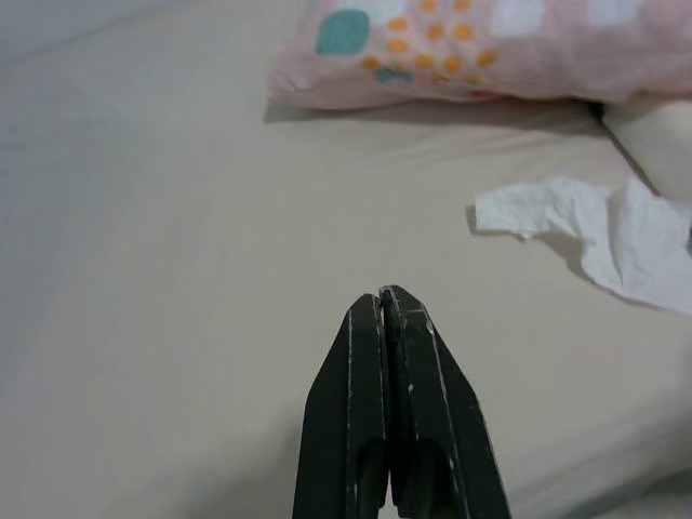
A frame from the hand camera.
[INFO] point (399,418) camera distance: 0.072 meters
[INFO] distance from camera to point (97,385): 0.348 meters
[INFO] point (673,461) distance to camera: 0.288 meters
